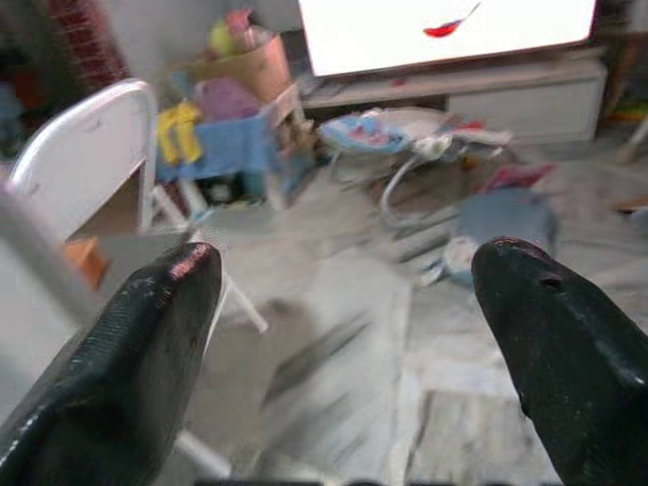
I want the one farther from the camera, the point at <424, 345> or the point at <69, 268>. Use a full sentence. Given the point at <424, 345> and the point at <69, 268>, the farther one from the lens is the point at <424, 345>.
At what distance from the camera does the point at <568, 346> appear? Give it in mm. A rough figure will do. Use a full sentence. From where the picture was taken, the point at <568, 346> is about 67 millimeters away.
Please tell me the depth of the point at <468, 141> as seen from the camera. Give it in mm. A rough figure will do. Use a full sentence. From the viewpoint of this photo, the point at <468, 141> is 1319 millimeters away.
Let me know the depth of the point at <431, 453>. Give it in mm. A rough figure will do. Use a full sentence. The depth of the point at <431, 453> is 815 millimeters.
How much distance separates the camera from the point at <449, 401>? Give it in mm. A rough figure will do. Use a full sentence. The point at <449, 401> appears at a camera distance of 888 millimeters.
